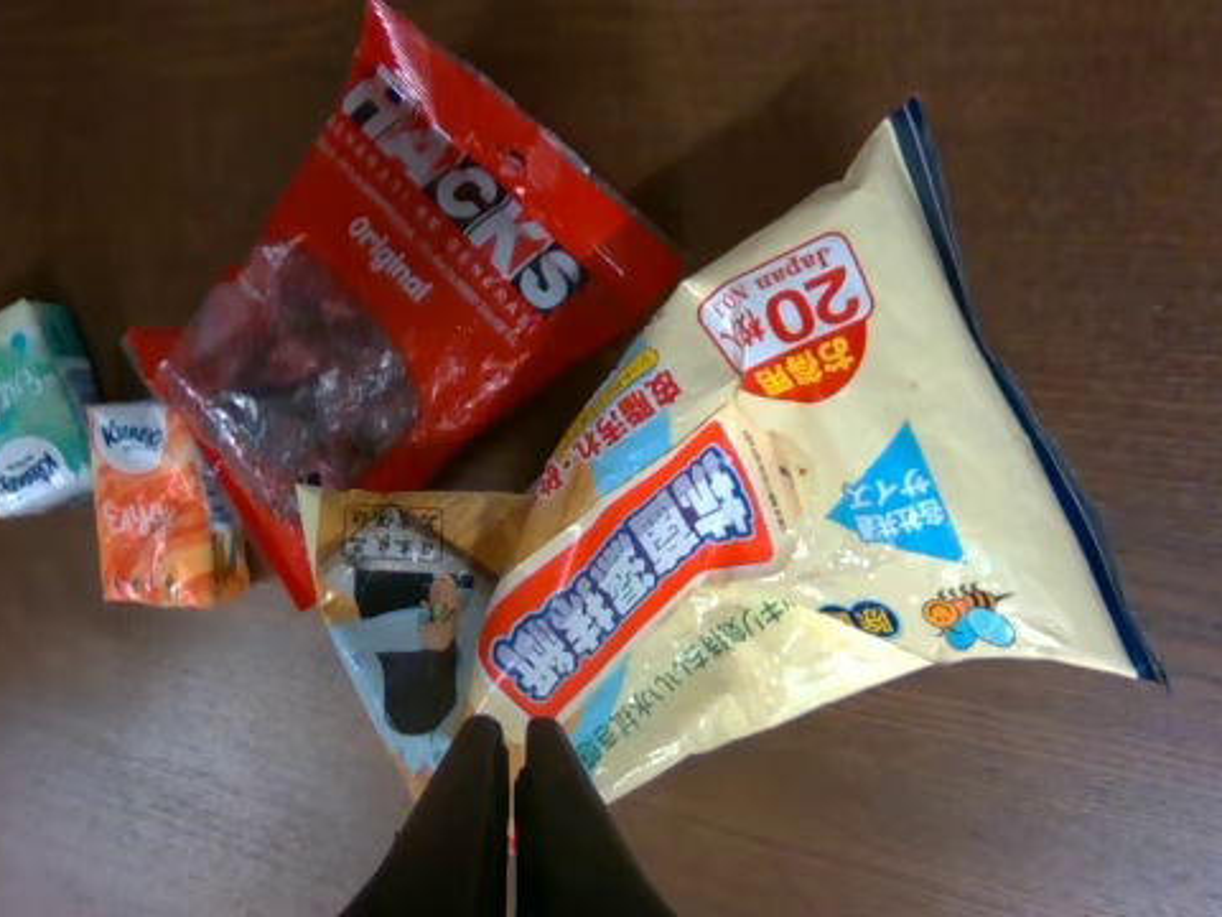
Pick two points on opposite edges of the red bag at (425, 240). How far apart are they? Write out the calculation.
True span ≈ 14.0 cm
Endpoints: (218, 449), (538, 128)
Span in the image = √((538 - 218)² + (449 - 128)²) = 453 px
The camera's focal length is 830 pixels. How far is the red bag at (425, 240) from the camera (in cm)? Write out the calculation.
Distance from the camera = focal length × true span / span in the image = 830 × 14.0 / 453 = 25.7 cm
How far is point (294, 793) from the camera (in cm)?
31.6
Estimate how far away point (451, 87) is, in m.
0.23
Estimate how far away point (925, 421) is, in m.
0.18
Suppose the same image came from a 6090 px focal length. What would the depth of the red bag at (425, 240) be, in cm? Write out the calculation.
Distance from the camera = focal length × true span / span in the image = 6090 × 14.0 / 453 = 188.2 cm
